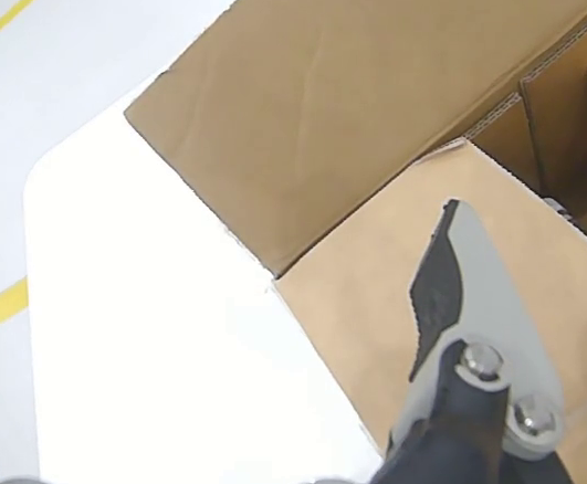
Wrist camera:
Query: I need to know: is the point at column 310, row 17 over 15 centimeters from the camera?
Result: Yes
Query: What's the camera's distance to the point at column 133, row 114 in centimeters?
Result: Roughly 26 centimeters
Query: depth from camera for the point at column 540, row 243
I need it in centimeters.
Result: Roughly 24 centimeters
Query: Along the viewing direction, how far away is the point at column 363, row 438 in centimeters?
Result: Roughly 40 centimeters
Query: what is distance of the point at column 365, row 233 to the camera
I need it in centimeters.
Result: Roughly 27 centimeters
